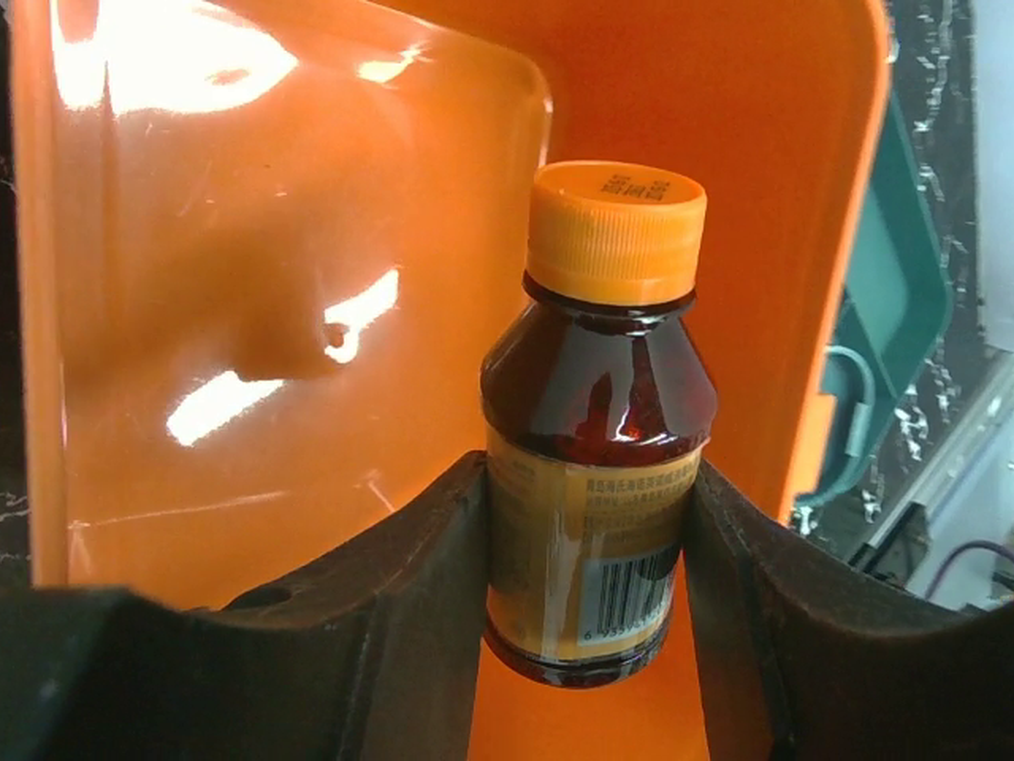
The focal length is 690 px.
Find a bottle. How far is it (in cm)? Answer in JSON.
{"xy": [593, 379], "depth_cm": 10.8}
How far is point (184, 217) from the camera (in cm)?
18.2
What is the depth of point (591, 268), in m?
0.103
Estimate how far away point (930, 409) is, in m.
0.546
